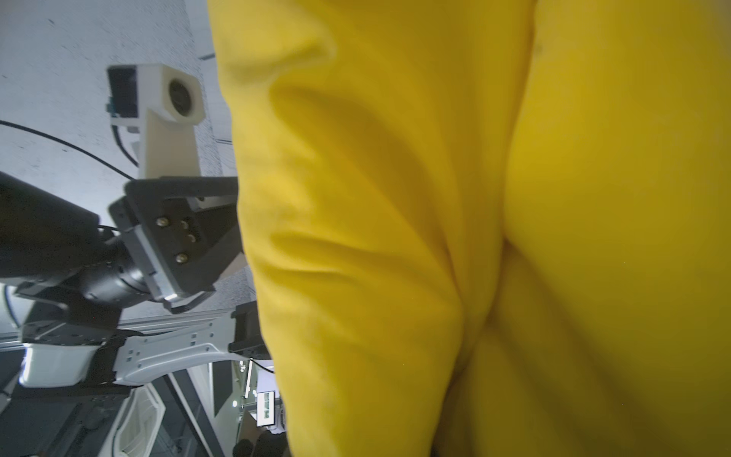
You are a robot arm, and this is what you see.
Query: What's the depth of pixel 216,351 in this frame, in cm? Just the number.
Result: 35.0
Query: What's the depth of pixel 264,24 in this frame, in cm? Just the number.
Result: 5.4
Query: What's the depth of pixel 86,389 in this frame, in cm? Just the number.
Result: 32.9
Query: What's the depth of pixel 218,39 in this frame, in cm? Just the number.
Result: 6.1
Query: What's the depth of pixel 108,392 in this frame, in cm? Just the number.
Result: 34.2
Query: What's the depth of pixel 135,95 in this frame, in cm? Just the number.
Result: 16.6
